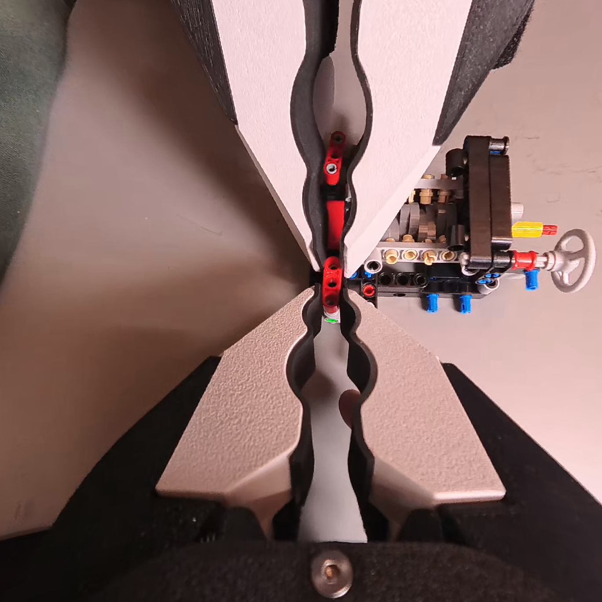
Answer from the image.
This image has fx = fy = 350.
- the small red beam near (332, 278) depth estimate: 14.6 cm
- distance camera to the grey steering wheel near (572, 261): 12.3 cm
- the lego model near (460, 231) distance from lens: 13.3 cm
